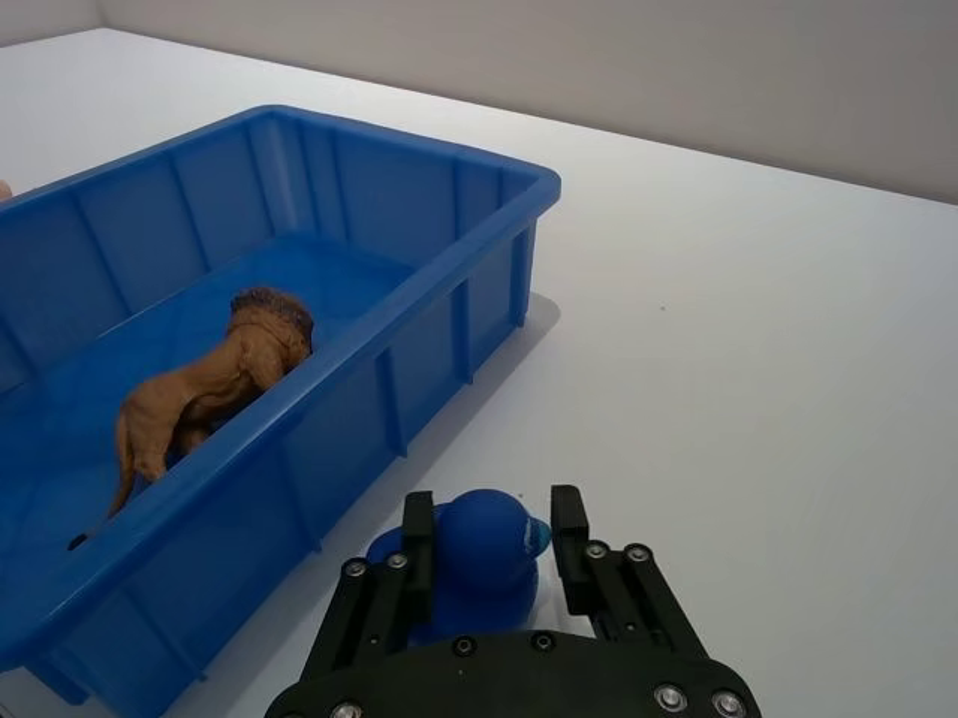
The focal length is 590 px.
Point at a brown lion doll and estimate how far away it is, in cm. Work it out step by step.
Position in the image: (211, 389)
Edges: (117, 453), (301, 303)
Size in pixels = √((301 − 117)² + (453 − 303)²) = 237 px
Physical size ≈ 8.6 cm
Depth = focal length × physical size / size in pixels = 590 × 8.6 / 237 = 21.4 cm
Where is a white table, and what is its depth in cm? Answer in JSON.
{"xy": [779, 331], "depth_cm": 29.4}
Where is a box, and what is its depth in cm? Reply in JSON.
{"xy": [436, 344], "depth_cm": 22.4}
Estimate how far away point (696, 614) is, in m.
0.188
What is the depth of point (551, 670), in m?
0.104
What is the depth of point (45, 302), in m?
0.246
